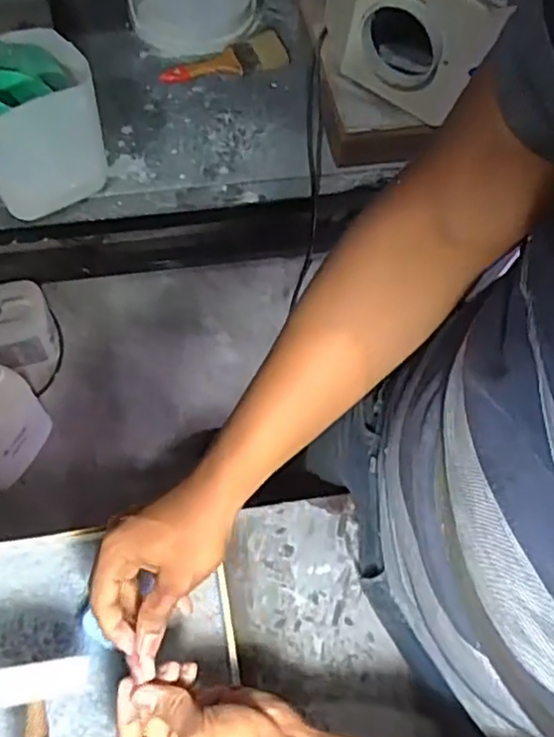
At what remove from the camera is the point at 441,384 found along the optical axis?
45.1 centimetres

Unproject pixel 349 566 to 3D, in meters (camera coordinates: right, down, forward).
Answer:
(0.070, 0.193, 0.675)

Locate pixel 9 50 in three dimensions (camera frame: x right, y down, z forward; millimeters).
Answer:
(-315, -374, 695)

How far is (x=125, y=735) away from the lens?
19.44 inches

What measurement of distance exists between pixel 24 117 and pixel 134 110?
0.729 feet

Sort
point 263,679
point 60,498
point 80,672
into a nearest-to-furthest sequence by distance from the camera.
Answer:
point 80,672 < point 263,679 < point 60,498

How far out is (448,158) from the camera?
0.38 meters

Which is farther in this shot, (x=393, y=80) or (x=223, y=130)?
(x=223, y=130)

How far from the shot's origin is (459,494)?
0.39 metres

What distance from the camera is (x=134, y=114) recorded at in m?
0.87

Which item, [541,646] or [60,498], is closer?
[541,646]

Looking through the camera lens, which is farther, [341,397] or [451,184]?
[341,397]

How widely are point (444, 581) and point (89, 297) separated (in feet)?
3.94

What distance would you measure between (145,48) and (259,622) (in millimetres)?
794

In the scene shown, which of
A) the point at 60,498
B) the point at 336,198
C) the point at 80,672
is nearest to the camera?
the point at 80,672

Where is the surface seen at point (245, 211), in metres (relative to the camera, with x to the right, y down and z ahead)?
(-0.043, -0.213, 0.846)

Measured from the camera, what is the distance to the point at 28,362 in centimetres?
138.6

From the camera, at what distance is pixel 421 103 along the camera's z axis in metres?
0.80

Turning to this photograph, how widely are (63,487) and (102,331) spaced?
395 millimetres

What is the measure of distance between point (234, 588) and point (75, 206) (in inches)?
19.53

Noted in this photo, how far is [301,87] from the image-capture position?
92.5cm

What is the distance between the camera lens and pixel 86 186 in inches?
31.48
